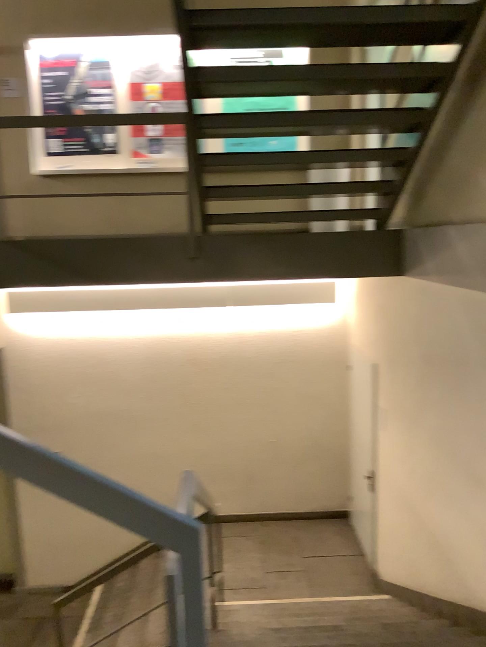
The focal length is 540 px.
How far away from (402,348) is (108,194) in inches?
94.7

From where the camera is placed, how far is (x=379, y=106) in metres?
3.29

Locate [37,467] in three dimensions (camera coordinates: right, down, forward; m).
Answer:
(-0.45, 0.33, 1.19)

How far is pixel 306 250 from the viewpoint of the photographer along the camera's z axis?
4137 mm

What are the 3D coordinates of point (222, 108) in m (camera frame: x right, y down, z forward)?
(-0.11, -1.21, 3.14)

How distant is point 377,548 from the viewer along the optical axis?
4.20 metres

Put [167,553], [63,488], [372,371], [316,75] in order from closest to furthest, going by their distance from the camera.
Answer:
[63,488] < [167,553] < [316,75] < [372,371]

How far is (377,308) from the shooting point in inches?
161

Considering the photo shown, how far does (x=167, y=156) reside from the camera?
3885 mm

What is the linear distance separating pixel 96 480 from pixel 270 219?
9.99 ft

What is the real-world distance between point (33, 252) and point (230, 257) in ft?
4.91

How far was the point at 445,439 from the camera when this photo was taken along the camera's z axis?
385 centimetres

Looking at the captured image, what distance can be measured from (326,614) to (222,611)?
29.1 inches

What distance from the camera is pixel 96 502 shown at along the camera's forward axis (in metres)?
1.22

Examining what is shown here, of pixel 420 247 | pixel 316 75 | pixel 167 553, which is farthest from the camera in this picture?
pixel 420 247

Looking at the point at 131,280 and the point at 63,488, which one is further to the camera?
the point at 131,280

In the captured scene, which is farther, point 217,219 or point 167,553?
point 217,219

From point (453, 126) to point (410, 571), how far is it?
2880 mm

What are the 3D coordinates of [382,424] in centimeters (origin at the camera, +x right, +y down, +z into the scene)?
(102, 79, 393)

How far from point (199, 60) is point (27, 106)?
5.30 feet

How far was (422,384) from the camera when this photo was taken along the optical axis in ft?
12.5

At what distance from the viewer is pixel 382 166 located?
11.6 feet
